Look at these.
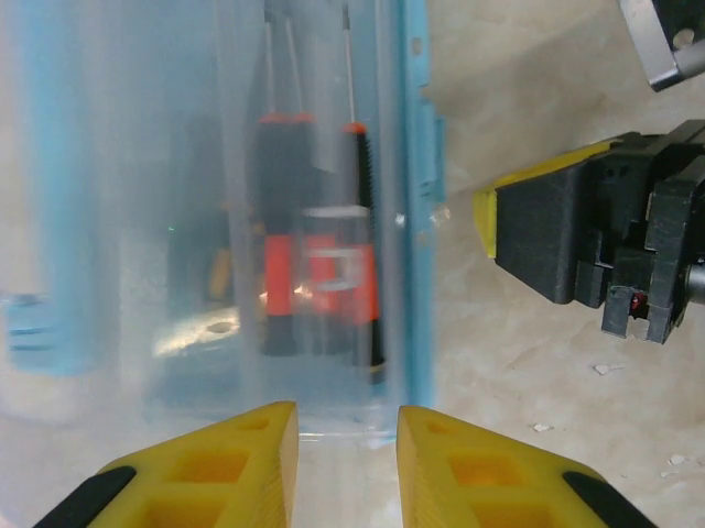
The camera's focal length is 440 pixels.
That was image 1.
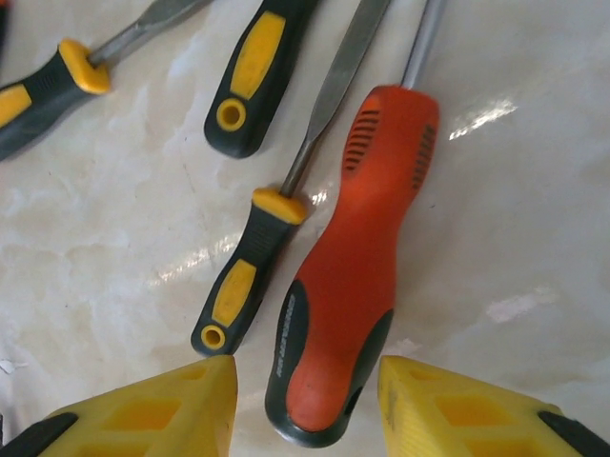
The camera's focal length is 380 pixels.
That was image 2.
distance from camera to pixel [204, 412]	67 mm
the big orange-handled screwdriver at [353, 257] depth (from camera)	95 mm
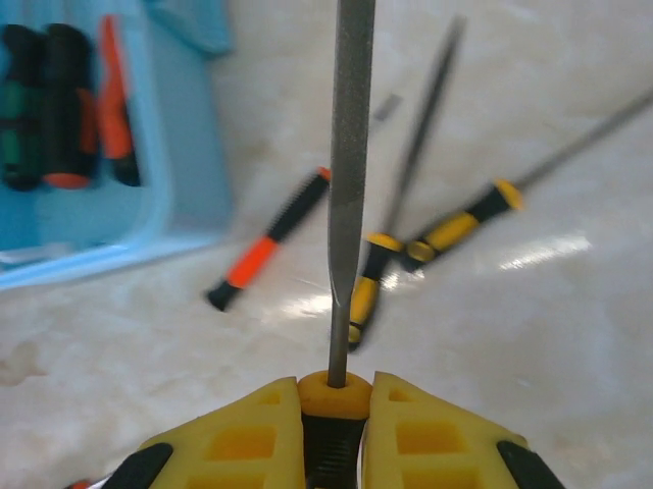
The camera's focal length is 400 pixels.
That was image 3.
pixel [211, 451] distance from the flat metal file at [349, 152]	63 mm
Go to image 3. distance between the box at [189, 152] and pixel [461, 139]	131 mm
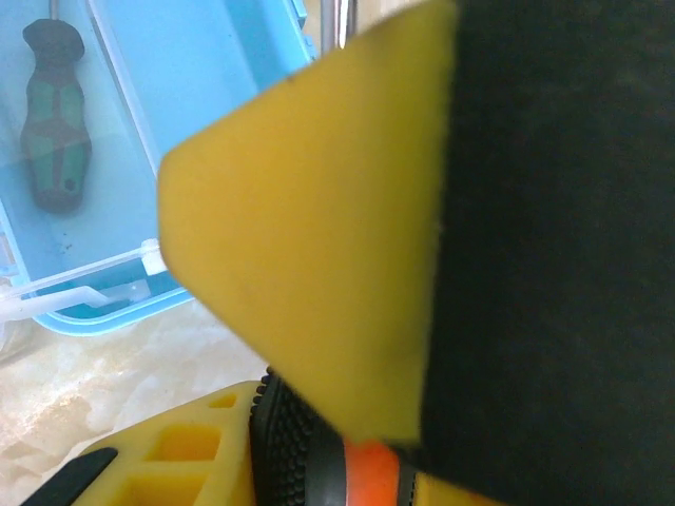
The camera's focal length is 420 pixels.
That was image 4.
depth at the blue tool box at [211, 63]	267 mm
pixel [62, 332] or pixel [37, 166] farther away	Pixel [37, 166]
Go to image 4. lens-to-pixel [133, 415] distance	218 mm
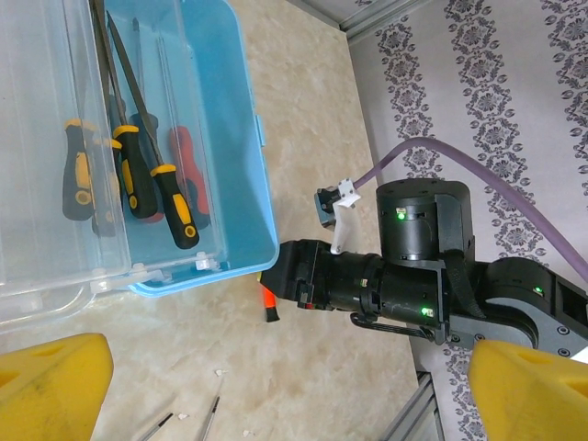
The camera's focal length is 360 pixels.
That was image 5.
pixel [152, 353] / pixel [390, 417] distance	448 mm
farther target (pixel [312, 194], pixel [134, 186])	Pixel [312, 194]
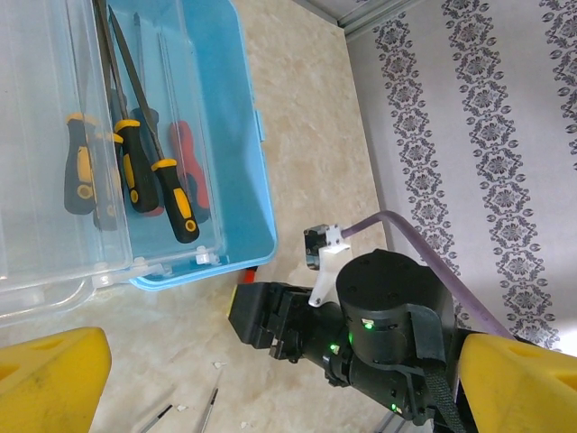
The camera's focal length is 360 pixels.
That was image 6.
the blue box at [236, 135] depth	364 mm
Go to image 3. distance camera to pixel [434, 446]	72 mm
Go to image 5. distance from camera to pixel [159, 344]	316 mm
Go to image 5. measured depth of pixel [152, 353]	310 mm
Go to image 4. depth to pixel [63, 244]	218 mm
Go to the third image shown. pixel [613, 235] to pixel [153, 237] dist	197 mm
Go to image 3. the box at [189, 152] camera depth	187 mm
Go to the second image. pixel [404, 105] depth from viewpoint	90 mm
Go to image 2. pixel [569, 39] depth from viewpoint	95 mm
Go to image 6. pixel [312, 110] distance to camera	568 mm
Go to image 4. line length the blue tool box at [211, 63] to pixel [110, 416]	218 mm
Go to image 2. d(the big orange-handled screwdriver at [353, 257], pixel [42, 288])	131 mm
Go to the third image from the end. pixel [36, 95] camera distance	225 mm
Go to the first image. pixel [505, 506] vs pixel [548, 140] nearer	Pixel [505, 506]
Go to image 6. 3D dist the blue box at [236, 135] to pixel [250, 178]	47 mm
